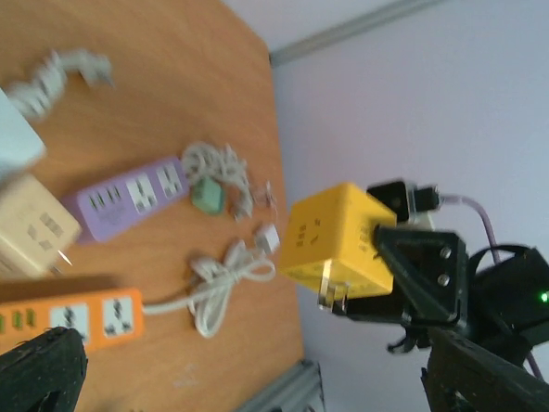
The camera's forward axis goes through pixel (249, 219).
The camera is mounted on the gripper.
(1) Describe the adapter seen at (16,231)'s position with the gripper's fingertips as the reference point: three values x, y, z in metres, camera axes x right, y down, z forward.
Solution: (-0.161, -0.026, 0.152)
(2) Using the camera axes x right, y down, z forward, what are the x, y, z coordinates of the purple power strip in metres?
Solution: (-0.134, -0.013, 0.351)
